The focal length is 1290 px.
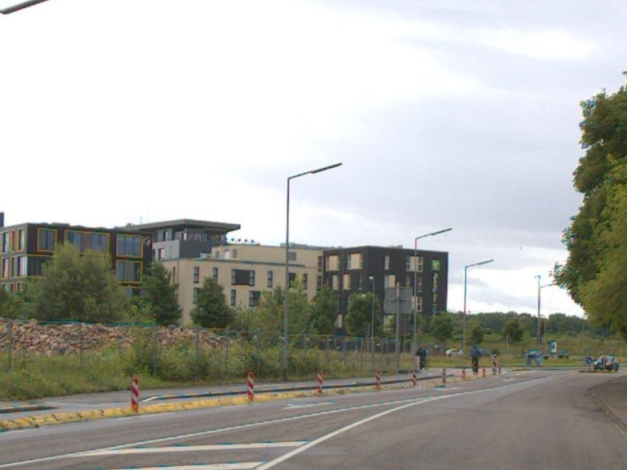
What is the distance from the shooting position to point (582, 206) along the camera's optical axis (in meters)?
52.1

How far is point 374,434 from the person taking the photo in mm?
21726

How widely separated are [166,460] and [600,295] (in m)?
27.4

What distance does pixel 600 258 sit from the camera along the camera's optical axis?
160 ft

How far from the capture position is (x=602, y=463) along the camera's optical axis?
58.8ft

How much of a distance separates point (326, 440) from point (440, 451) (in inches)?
84.3

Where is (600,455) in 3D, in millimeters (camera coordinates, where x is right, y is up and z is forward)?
(4282, -3141, 19152)

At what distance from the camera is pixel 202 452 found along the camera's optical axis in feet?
56.1

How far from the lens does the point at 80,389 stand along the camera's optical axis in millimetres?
36205

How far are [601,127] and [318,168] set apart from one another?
470 inches

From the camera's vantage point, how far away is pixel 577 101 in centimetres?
5082

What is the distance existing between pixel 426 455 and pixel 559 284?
35358 mm

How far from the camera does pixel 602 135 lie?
51672 mm

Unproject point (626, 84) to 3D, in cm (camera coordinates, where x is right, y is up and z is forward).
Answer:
(1272, 582, 5295)

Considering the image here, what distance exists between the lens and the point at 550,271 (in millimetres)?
53558

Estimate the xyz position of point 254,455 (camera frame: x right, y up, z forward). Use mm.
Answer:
(-788, -2778, 16970)
